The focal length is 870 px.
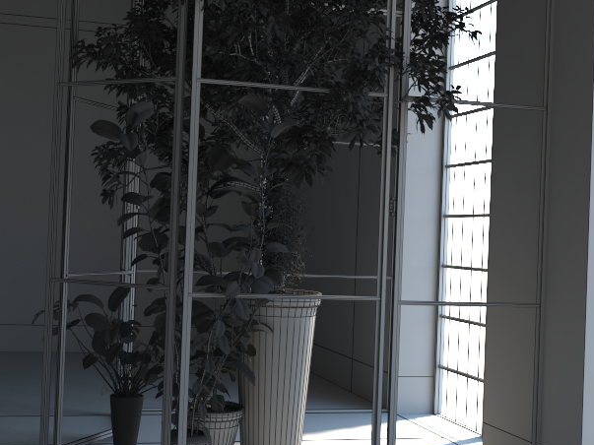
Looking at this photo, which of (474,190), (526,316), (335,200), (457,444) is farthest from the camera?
(335,200)

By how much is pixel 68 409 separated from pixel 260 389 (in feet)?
7.20

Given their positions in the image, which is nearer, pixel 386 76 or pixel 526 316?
pixel 386 76

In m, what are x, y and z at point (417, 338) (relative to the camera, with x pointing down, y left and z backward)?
(0.98, -1.01, -7.48)

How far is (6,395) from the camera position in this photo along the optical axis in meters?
7.28

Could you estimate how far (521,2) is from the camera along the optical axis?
550 cm

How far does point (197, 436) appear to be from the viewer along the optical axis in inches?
198

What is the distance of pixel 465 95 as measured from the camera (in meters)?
7.28

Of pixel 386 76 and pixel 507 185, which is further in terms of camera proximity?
pixel 507 185

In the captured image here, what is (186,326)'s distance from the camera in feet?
14.7

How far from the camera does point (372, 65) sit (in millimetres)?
4660

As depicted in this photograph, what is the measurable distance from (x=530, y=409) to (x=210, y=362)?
190 cm

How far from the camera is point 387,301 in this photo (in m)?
7.66

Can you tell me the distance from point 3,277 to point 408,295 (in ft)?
15.9

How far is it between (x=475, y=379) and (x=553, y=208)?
7.33 ft

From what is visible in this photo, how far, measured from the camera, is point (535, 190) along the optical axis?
528 centimetres

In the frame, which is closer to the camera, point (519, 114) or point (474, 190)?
point (519, 114)

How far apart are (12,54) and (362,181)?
14.5 ft

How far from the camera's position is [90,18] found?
10.1 m

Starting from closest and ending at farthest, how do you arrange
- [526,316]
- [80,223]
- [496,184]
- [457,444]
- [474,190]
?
[526,316] < [496,184] < [457,444] < [474,190] < [80,223]

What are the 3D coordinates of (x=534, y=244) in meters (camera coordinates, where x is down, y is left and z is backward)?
(0.13, -1.39, -5.27)

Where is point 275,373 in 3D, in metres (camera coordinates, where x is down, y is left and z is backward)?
(0.94, 0.14, -5.43)

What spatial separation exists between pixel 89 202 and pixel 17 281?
122cm
